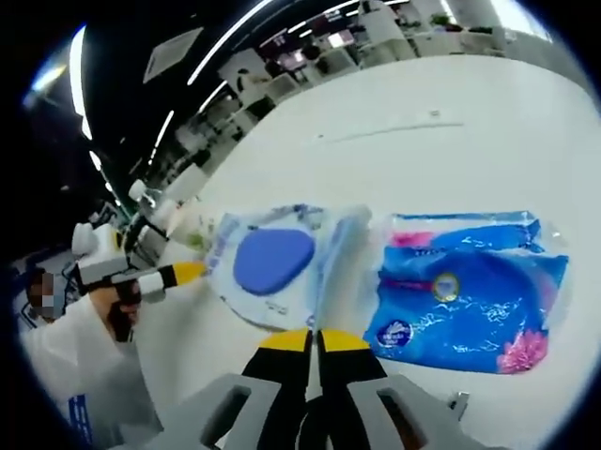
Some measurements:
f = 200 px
<question>Please report the distance between the lens and the surface at (313, 315).
1: 12.5 cm 2: 8.1 cm 3: 19.2 cm</question>
<answer>1: 12.5 cm</answer>
<question>Please report the distance between the lens and the blue tissue packet located at (470, 291).
1: 8.7 cm 2: 18.2 cm</question>
<answer>1: 8.7 cm</answer>
<question>Please report the distance between the lens and the surface at (366, 338).
1: 11.1 cm 2: 7.1 cm 3: 17.5 cm 4: 4.5 cm</question>
<answer>1: 11.1 cm</answer>
